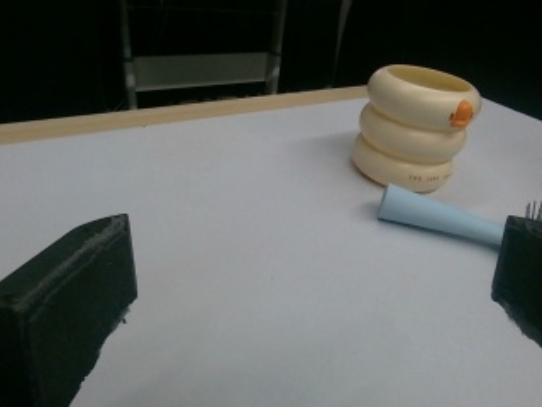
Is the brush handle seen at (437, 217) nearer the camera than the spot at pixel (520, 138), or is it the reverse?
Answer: the brush handle seen at (437, 217)
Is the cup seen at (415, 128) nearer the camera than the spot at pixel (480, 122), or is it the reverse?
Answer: the cup seen at (415, 128)
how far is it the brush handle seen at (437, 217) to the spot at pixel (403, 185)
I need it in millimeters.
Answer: about 56 millimeters
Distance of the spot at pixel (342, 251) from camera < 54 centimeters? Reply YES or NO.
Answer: YES
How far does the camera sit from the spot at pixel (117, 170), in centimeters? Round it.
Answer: about 33 centimeters
